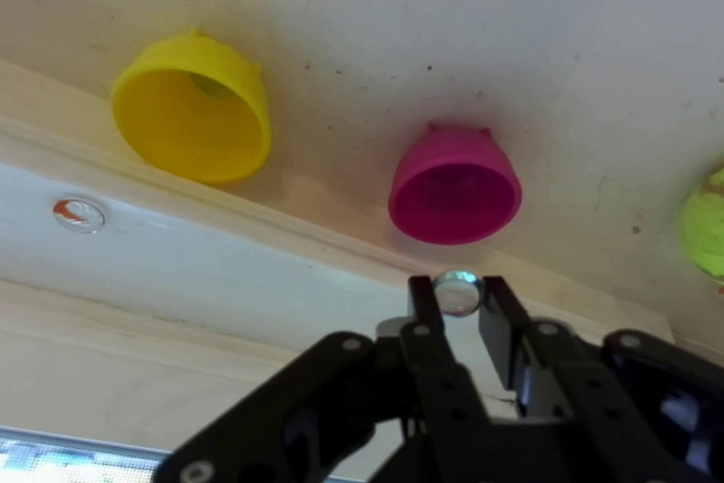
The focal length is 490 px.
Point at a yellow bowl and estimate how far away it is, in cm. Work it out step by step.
Pixel: (190, 92)
Edge pixels: (117, 125), (266, 96)
Apparent size = sqrt((266 - 117)^2 + (125 - 96)^2) = 152 px
True size: about 5.8 cm
Distance = focal length * true size / apparent size = 490 * 5.8 / 152 = 18.7 cm
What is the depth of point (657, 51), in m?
0.197
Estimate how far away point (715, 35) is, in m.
0.191
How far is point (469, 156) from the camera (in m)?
0.192
